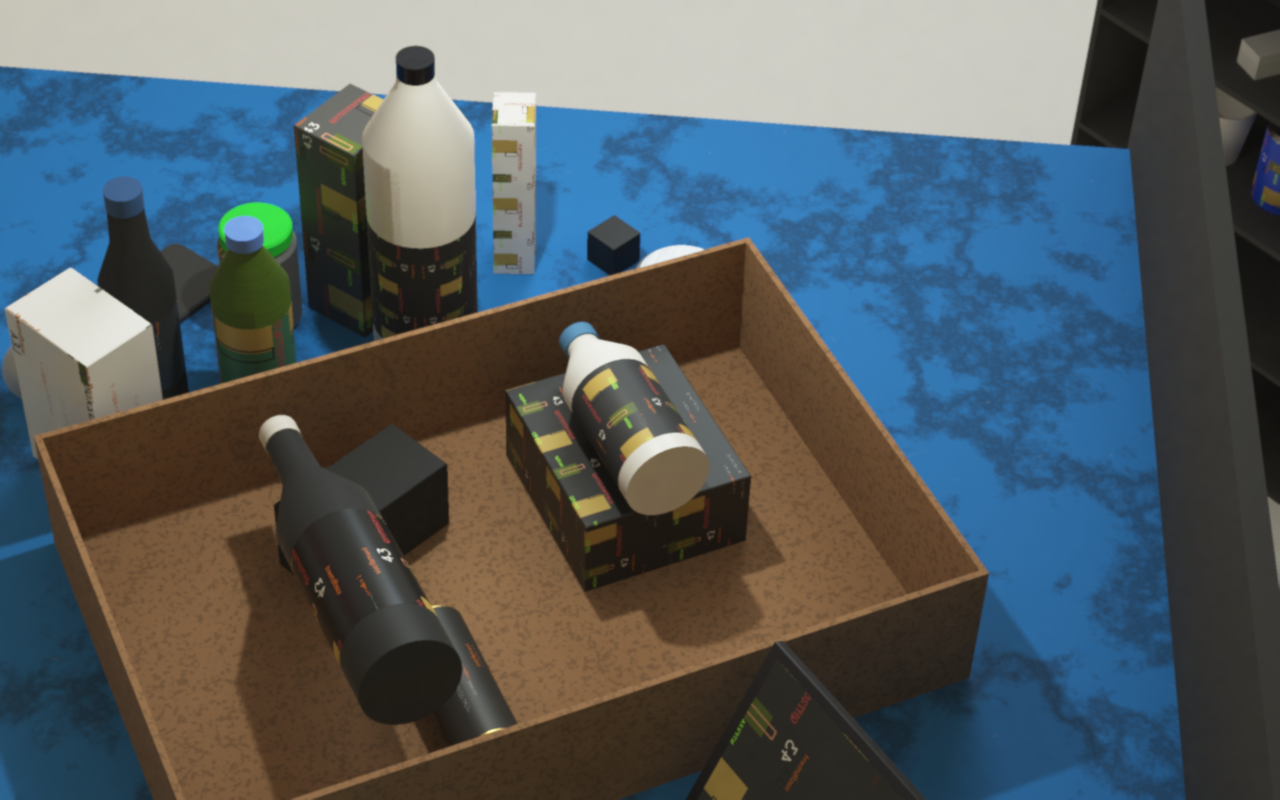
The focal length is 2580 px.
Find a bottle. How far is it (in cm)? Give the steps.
Location: (631, 423)
Opposite edges: (589, 438), (663, 392)
Size in pixels = √((663 - 589)² + (438 - 392)²) = 87 px
Real size ≈ 6.7 cm
Depth = focal length · real size / size in pixels = 2580 · 6.7 / 87 = 198.7 cm
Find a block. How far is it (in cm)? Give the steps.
Location: (613, 246)
Opposite edges: (589, 261), (638, 231)
Size in pixels = √((638 - 589)² + (261 - 231)²) = 57 px
Real size ≈ 5.1 cm
Depth = focal length · real size / size in pixels = 2580 · 5.1 / 57 = 230.8 cm
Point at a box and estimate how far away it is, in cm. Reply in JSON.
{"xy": [597, 501], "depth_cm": 197.4}
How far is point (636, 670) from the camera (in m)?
1.955
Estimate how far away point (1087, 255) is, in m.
2.313
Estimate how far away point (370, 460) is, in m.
2.006
